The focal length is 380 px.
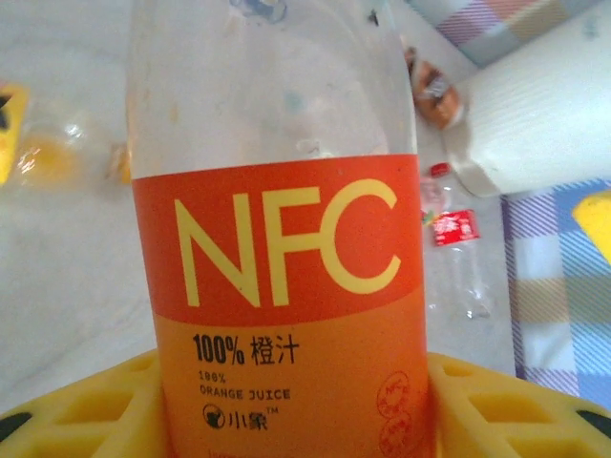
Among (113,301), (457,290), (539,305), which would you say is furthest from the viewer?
(539,305)

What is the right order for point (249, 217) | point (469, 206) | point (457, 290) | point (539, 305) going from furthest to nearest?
point (539, 305) > point (469, 206) > point (457, 290) > point (249, 217)

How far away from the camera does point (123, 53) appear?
32.7cm

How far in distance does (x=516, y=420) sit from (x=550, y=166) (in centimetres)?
61.4

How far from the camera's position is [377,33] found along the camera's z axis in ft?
0.228

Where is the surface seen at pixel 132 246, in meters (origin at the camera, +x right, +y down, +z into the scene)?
(-0.137, 0.013, 0.305)

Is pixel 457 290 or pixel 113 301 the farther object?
pixel 457 290

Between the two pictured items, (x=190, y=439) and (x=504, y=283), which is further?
(x=504, y=283)

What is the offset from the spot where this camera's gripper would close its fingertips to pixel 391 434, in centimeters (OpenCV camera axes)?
(1.5, 0.1, -2.8)

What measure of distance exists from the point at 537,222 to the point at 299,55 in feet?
2.870

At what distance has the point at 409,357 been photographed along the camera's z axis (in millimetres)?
67

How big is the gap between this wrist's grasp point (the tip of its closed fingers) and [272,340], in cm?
4.0

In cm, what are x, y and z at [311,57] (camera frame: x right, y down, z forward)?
(0.2, -2.9, 6.2)

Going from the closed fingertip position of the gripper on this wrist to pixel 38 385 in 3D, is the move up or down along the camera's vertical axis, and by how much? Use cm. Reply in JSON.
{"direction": "down", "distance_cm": 7.1}

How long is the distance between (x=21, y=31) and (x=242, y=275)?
1.118 ft

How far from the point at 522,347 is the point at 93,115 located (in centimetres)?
84.0

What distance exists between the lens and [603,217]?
23.2cm

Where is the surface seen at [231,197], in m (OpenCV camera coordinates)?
(-0.010, -0.005, 0.055)

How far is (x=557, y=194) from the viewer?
0.761m

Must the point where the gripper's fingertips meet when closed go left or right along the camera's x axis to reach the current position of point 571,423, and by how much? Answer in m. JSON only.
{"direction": "right", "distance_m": 0.042}

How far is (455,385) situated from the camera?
0.071 metres

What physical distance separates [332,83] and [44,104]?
12.02 inches

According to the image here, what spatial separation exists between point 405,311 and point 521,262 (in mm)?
854

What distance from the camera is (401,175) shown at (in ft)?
0.212

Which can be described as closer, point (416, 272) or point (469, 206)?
point (416, 272)

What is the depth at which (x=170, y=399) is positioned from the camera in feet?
0.232

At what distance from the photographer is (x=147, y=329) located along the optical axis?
0.302 meters
